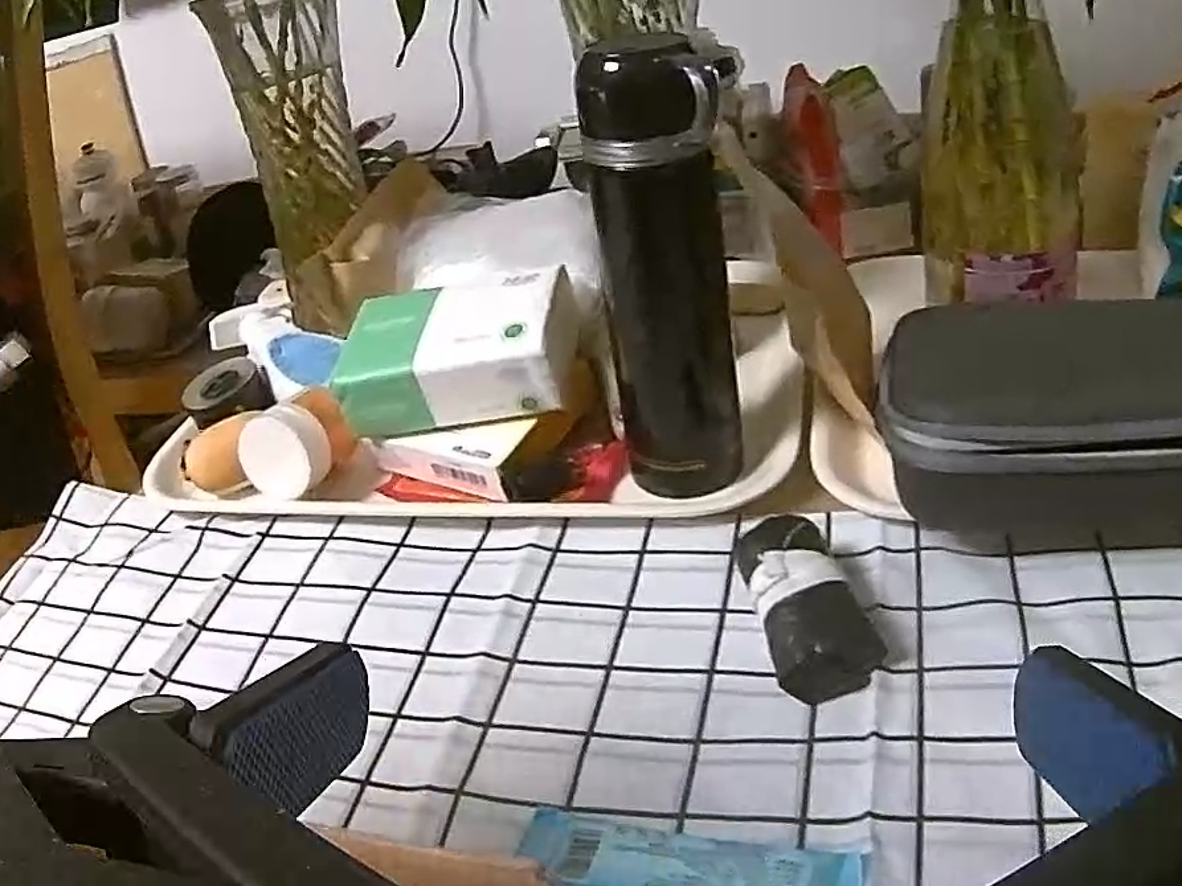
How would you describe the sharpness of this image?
The image is somewhat soft and grainy, with fine details such as small print being hard to read.
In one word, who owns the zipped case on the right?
Unknown.
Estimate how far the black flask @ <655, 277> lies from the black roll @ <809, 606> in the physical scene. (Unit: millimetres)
roughly 174 millimetres
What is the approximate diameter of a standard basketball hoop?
A standard basketball hoop has an inner diameter of approximately 46 centimetres, or 18 inches.
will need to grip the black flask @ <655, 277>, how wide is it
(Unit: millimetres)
roughly 60 millimetres
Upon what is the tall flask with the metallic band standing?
On a cream-coloured tray.
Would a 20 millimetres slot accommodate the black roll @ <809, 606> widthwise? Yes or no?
no
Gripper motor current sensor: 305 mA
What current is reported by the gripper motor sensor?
305 mA.
